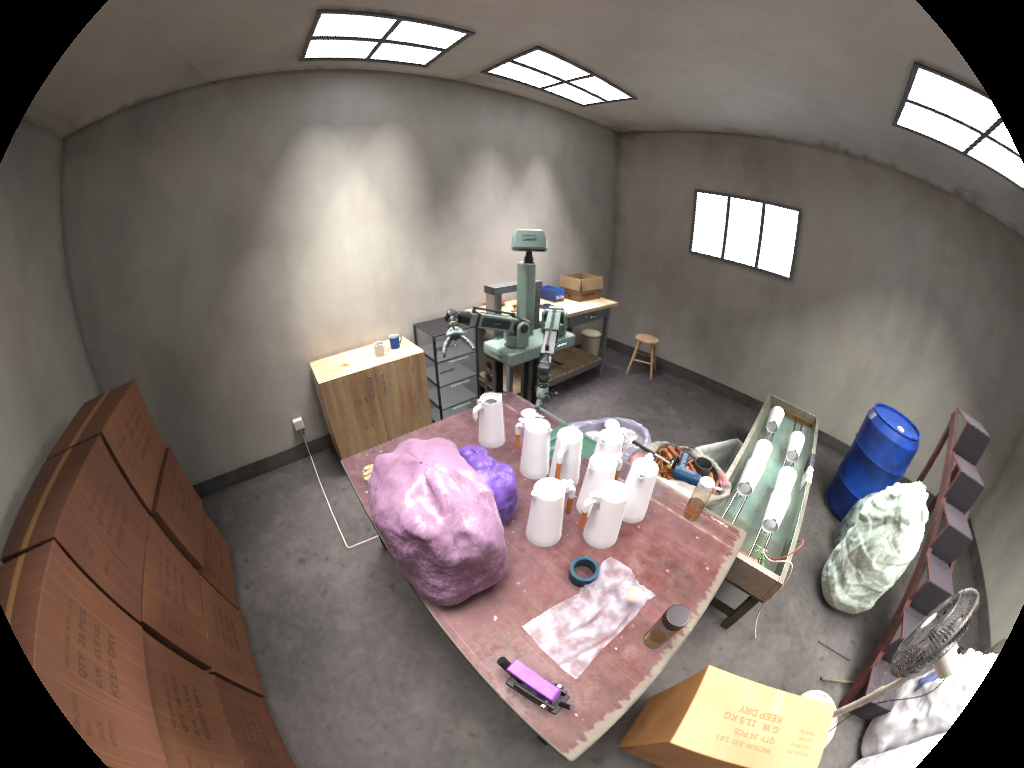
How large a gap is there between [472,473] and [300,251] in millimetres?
2028

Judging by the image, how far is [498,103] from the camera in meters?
2.264

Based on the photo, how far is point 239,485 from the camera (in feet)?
6.671

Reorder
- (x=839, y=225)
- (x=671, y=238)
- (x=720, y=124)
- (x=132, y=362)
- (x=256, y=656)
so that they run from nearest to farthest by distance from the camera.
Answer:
(x=256, y=656) → (x=132, y=362) → (x=839, y=225) → (x=720, y=124) → (x=671, y=238)

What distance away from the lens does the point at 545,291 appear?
3.283 m

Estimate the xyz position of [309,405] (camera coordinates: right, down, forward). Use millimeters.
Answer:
(-1608, 171, 2332)

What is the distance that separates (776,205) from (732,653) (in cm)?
371.2

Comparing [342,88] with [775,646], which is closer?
[775,646]

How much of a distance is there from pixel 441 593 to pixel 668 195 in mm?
4182

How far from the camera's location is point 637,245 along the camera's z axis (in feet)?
12.337

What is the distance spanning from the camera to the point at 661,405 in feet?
10.748

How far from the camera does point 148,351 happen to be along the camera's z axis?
1297 millimetres

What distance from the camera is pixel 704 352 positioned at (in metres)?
3.519

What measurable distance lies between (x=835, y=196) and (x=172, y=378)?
570.2 centimetres

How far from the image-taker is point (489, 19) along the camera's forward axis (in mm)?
1061

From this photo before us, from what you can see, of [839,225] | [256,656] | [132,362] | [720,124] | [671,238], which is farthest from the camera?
[671,238]

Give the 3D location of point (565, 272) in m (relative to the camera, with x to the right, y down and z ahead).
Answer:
(0.611, -1.273, 3.660)

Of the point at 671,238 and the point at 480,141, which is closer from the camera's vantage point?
the point at 480,141

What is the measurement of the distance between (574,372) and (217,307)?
323.5 cm

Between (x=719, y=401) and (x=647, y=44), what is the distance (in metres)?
3.508

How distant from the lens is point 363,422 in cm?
225.7

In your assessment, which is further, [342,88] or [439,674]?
[342,88]

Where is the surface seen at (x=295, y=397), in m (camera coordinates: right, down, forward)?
(-1.676, 0.105, 2.229)
